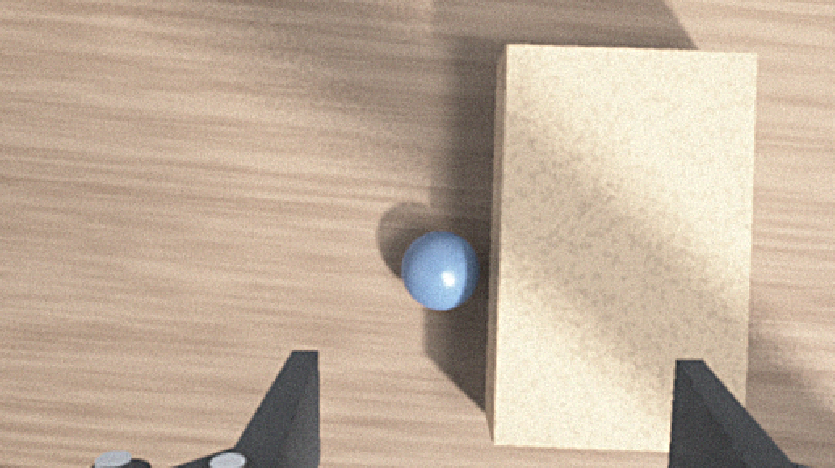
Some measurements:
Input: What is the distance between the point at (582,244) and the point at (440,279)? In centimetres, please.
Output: 7 centimeters.
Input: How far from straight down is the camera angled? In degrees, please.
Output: 2 degrees.
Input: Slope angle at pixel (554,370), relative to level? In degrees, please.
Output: 0 degrees.
